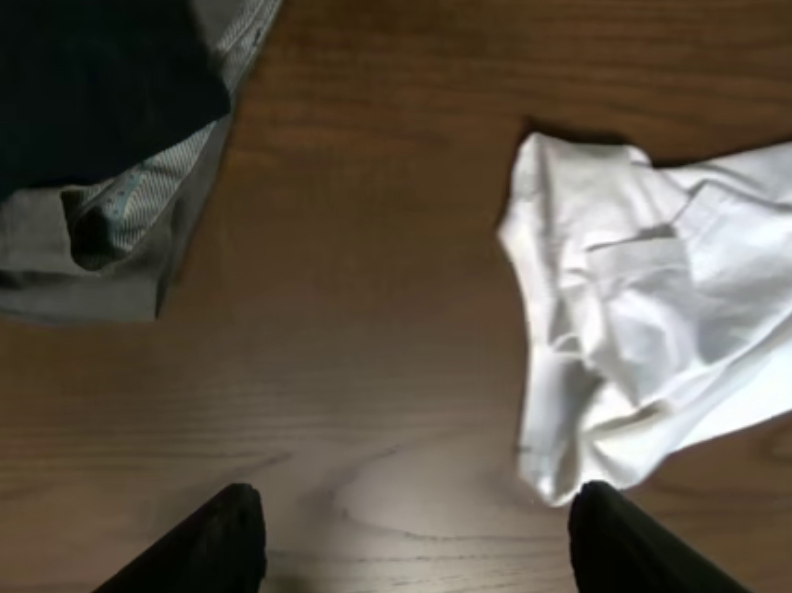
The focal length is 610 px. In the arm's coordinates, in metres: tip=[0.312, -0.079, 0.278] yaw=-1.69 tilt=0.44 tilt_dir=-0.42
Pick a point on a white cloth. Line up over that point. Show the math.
White cloth: at (739, 279)
Where the gripper would land: (354, 335)
Gap right in the picture ≈ 0.245 m
Gap up in the picture ≈ 0.037 m
Picture right, in the arm's axes = (cos(yaw), sin(yaw)) = (cos(-1.69), sin(-1.69)) = (-0.119, -0.993)
Picture up, in the arm's axes = (-sin(yaw), cos(yaw)) = (0.993, -0.119)
Move = gap right · picture right + gap up · picture up = 0.245 · (-0.119, -0.993) + 0.037 · (0.993, -0.119) = (0.008, -0.248) m
New position = tip + move = (0.312, -0.079) + (0.008, -0.248) = (0.320, -0.327) m
Length of the move = √(0.008² + (-0.248)²) = 0.248 m
Lined up before the move (within 0.02 m)? 0.248 ≥ 0.02, so no
